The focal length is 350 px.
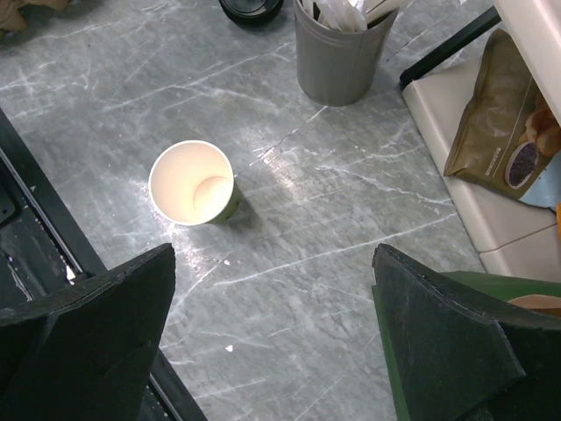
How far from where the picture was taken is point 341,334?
42.6cm

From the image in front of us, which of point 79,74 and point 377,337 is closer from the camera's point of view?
point 377,337

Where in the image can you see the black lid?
(250,8)

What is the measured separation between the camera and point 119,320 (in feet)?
0.328

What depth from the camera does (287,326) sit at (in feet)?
1.416

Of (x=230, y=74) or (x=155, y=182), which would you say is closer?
(x=155, y=182)

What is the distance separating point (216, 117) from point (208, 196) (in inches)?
4.37

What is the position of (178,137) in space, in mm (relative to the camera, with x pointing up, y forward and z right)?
(98, 476, -151)

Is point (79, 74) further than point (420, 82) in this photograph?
Yes

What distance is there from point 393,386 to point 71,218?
47.0cm

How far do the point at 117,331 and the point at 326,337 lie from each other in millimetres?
365

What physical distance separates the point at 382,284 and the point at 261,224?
321mm

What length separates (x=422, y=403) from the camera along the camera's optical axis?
3.87 inches

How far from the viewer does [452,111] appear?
427 mm

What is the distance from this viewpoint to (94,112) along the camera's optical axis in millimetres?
489

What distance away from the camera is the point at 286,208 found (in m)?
0.453

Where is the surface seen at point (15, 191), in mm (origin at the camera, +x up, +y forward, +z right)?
(23, 479, -382)

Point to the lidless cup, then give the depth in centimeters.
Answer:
(191,183), 43.9 centimeters

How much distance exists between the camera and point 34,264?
0.461m
